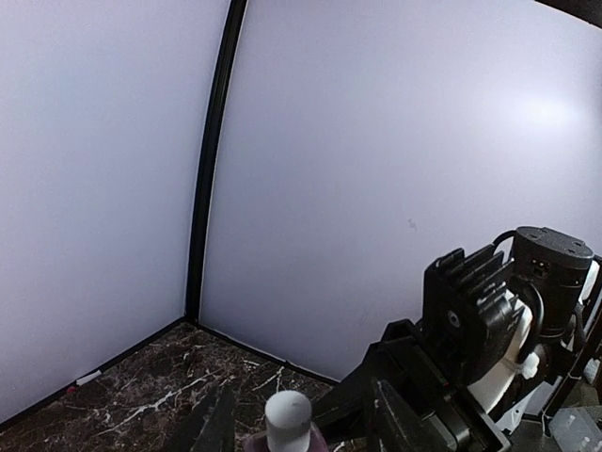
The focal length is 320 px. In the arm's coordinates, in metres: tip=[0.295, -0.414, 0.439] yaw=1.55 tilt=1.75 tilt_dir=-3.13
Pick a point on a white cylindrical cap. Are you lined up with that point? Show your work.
White cylindrical cap: at (287, 407)
Spot straight below the gripper: (297, 412)
Gap right in the image ≈ -0.004 m
Gap up in the image ≈ 0.002 m
Image right, in the arm's axes = (cos(yaw), sin(yaw)) = (cos(1.55), sin(1.55)) = (0.021, 1.000)
Image up, in the arm's axes = (-sin(yaw), cos(yaw)) = (-1.000, 0.021)
Move = gap right × image right + gap up × image up = -0.004 × (0.021, 1.000) + 0.002 × (-1.000, 0.021) = (-0.002, -0.004) m
New position = tip + move = (0.295, -0.414) + (-0.002, -0.004) = (0.293, -0.418) m
Distance to move = √((-0.002)² + (-0.004)²) = 0.004 m
Lined up (within 0.02 m)? 0.004 < 0.02, so yes
